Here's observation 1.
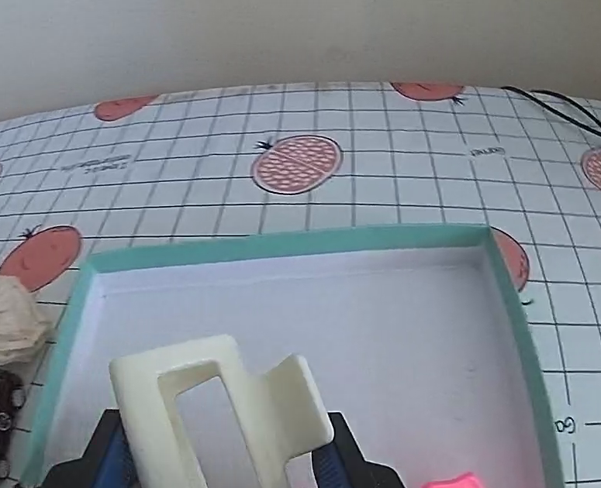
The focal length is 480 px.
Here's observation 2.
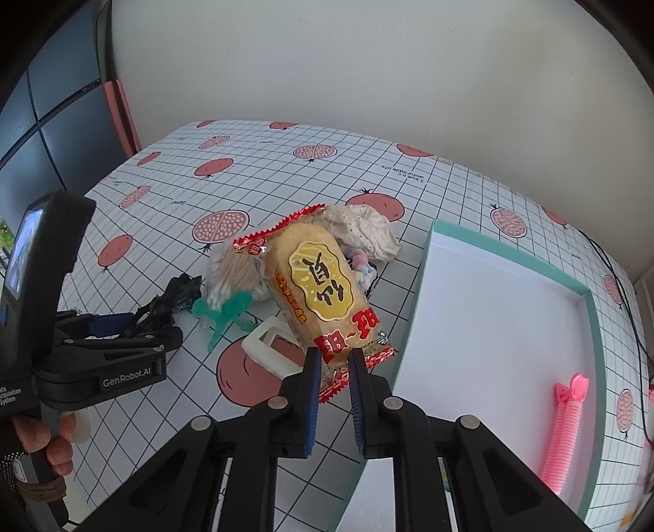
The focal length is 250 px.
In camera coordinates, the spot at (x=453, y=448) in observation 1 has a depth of 0.191 m.
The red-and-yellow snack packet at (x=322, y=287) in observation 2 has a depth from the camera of 0.120 m.
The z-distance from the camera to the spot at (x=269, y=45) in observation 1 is 0.458 m.
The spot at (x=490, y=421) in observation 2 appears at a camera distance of 0.143 m.
